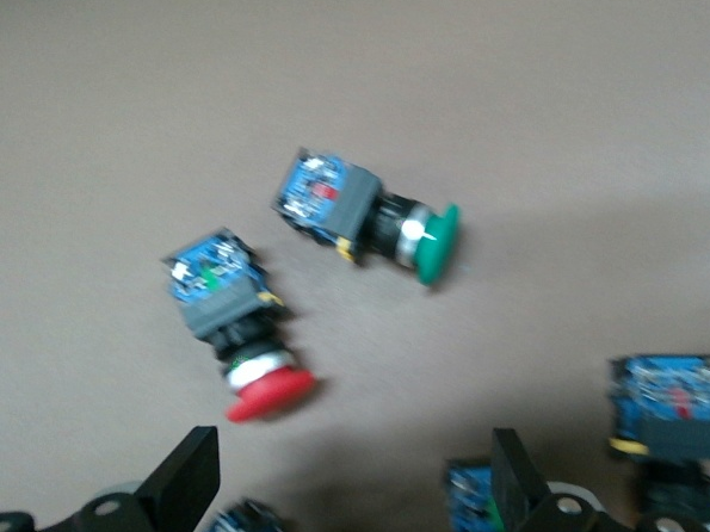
**Sweeping a sheet leftward across the whole view, which ends up covered first: the red-capped button at <239, 317> or the yellow-capped button at <668, 415>?
[A] the yellow-capped button [B] the red-capped button**
[A]

**If the image were flipped only top to bottom, which side of the yellow-capped button at <668, 415> would the green-capped button at <369, 218> be on, left or right?
[A] right [B] left**
[B]

**From the camera's view, which side of the gripper, left or right, is opposite the side the red-capped button at <239, 317> is on?
[A] right [B] left**
[A]

